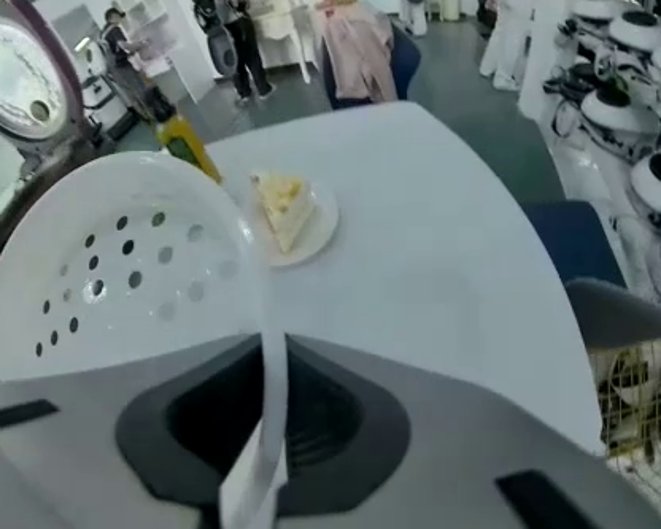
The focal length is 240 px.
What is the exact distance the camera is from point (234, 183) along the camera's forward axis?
38.8 centimetres

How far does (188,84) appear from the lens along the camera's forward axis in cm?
222.1

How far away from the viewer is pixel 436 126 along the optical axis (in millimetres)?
377

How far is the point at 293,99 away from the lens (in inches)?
78.54

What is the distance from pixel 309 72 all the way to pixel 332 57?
2032mm

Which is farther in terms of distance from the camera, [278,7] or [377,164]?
[278,7]

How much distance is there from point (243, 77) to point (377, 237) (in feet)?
8.812

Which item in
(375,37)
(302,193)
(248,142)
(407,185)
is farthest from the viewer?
(375,37)

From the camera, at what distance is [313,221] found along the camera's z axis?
313 millimetres

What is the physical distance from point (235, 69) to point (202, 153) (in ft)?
7.345

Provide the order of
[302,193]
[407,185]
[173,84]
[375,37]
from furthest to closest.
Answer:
1. [173,84]
2. [375,37]
3. [407,185]
4. [302,193]

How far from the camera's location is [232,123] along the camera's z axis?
1.991 m

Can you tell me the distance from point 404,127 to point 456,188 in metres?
0.159

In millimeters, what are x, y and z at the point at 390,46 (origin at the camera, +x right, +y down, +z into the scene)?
(266, -781, 679)

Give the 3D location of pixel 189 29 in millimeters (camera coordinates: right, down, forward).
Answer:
(-1735, -3110, 1870)

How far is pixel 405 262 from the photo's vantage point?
27.9cm

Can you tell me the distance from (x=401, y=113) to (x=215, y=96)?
3220 millimetres

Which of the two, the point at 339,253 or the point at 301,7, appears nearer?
the point at 339,253

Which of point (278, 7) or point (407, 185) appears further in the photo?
point (278, 7)

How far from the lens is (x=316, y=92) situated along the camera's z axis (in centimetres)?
198.2

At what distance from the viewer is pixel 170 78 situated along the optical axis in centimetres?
238.0

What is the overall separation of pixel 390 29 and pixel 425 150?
0.720m

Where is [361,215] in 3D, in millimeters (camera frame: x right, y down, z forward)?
(42, -64, 317)
